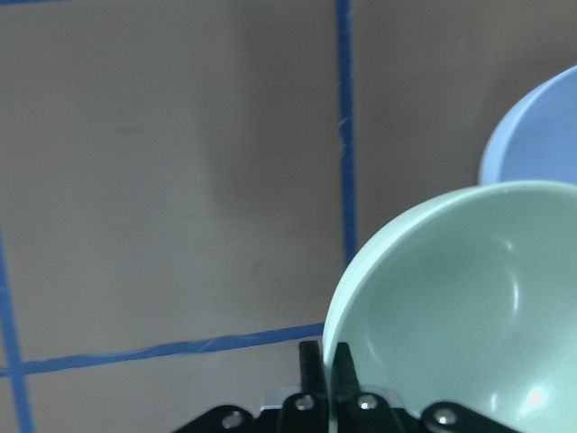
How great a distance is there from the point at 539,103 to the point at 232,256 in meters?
0.23

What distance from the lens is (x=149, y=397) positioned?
0.31 meters

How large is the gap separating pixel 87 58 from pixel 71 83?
0.02 meters

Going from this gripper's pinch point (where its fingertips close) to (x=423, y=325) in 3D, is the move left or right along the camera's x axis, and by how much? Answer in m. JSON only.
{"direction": "right", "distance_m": 0.047}

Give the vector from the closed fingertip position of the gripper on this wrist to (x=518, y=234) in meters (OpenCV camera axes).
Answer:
(0.080, -0.051, 0.009)

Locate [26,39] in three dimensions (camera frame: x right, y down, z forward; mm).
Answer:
(-166, -112, 261)

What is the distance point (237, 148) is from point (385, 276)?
151 millimetres

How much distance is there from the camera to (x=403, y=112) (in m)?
0.29

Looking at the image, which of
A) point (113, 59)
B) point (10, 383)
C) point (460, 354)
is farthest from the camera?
point (10, 383)

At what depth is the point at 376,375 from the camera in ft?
0.61

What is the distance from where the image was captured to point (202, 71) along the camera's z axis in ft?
0.91

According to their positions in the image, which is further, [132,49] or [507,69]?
[507,69]

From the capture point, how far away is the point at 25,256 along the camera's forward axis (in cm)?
28.3

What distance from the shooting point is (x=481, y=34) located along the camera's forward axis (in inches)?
11.47

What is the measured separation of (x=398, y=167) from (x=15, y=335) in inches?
11.52

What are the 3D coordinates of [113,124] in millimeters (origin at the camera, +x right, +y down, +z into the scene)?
(-117, -62, 275)

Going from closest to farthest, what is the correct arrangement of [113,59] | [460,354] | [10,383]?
[460,354], [113,59], [10,383]

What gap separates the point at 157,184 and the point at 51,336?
0.430ft

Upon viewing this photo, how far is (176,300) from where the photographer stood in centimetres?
29.9

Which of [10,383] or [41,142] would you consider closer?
[41,142]

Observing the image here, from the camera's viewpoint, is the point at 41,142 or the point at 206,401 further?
the point at 206,401

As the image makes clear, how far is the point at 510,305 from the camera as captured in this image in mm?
185

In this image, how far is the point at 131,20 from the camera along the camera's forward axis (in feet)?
0.87

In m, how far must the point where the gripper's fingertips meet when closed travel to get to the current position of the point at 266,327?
0.16

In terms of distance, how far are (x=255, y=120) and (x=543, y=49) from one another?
21.2cm

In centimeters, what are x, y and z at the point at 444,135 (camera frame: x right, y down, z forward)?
(11.0, -5.9, 30.0)

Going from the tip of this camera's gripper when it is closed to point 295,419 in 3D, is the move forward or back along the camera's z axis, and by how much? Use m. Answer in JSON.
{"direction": "back", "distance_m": 0.053}
